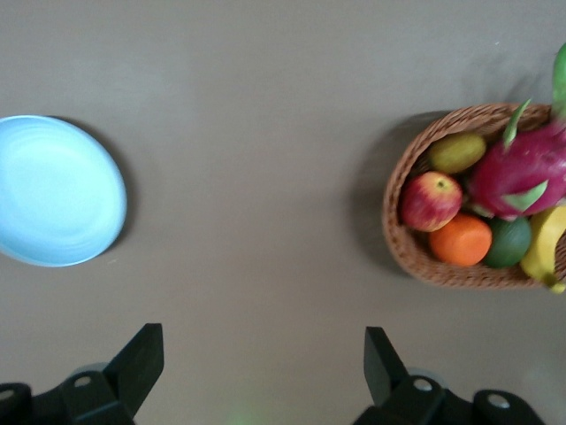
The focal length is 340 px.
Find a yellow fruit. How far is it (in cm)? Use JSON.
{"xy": [456, 150], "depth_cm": 41.1}
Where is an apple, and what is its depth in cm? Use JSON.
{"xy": [431, 197], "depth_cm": 41.3}
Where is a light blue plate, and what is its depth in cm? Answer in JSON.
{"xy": [62, 183], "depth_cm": 44.8}
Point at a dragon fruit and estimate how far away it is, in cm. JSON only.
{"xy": [517, 181], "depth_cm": 38.9}
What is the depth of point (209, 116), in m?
0.441
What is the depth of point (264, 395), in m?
0.585
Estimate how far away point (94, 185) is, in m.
0.450
